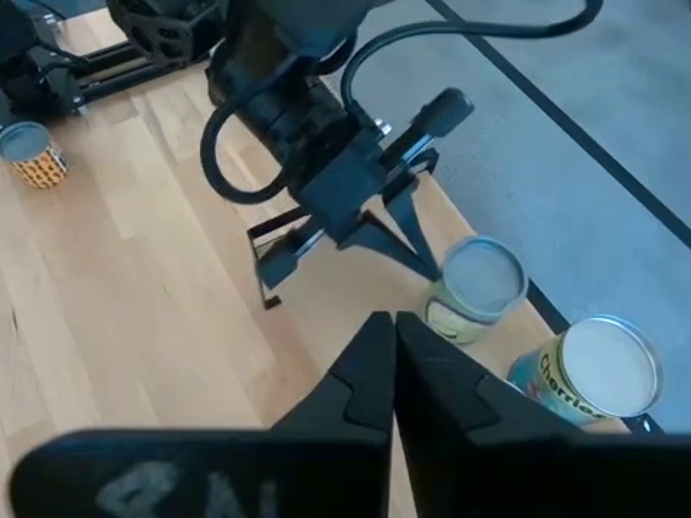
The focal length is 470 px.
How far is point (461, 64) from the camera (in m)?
2.012
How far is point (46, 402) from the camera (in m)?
0.499
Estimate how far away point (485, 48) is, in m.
2.068
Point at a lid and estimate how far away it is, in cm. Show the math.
Position in the image: (487, 281)
Endpoints: (459, 243), (509, 309)
Size in the image = √((509 − 459)² + (309 − 243)²) = 83 px
True size ≈ 6.0 cm
Distance from the camera = focal length × true size ÷ size in the image = 470 × 6.0 ÷ 83 = 34.0 cm
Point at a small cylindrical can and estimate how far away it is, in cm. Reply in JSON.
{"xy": [589, 374], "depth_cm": 30.1}
